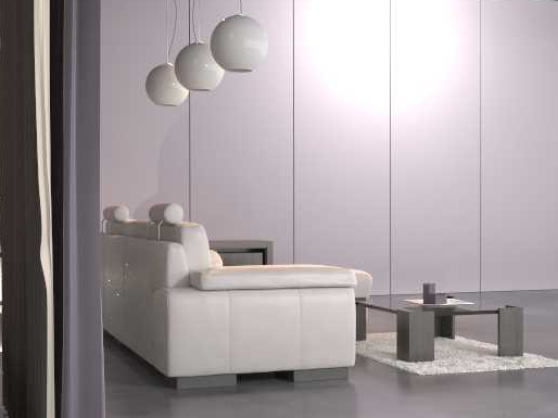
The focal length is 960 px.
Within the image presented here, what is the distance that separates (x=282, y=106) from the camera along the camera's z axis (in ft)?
29.5

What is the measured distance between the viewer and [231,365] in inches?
175

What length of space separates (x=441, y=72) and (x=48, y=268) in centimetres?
776

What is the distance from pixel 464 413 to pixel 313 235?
530 centimetres

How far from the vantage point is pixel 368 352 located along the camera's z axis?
542 centimetres

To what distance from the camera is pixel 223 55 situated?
5.00 m

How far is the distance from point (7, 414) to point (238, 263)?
15.2 ft

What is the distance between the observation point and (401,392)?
14.1ft

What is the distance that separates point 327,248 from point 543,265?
2.42 meters

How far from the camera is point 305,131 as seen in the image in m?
9.08

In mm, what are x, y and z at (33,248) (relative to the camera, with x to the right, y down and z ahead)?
(-643, 102, 2517)

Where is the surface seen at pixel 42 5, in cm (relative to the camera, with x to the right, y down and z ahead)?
(-56, -48, 228)

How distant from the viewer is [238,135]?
8.86 metres

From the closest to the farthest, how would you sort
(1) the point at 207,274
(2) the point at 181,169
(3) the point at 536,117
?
(1) the point at 207,274, (2) the point at 181,169, (3) the point at 536,117

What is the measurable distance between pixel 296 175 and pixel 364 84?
3.69 ft

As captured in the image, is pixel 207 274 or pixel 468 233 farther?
pixel 468 233

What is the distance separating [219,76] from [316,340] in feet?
6.58

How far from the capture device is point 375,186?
9310 mm

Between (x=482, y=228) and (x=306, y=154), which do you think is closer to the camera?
(x=306, y=154)

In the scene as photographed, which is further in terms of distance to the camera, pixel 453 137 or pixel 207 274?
pixel 453 137

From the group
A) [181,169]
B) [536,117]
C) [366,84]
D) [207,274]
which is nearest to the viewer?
[207,274]

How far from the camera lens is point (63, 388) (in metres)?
2.70

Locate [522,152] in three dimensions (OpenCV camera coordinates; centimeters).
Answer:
(250, -58, 985)
